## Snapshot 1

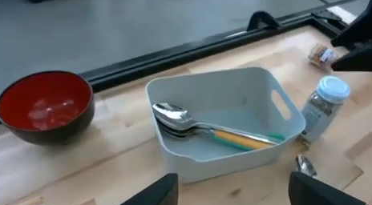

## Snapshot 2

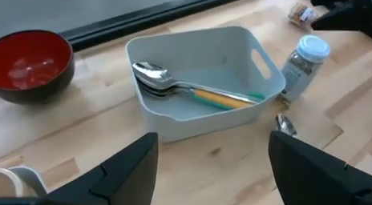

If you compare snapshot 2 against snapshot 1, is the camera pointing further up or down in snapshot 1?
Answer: Up.
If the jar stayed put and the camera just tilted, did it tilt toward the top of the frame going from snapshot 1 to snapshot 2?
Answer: No.
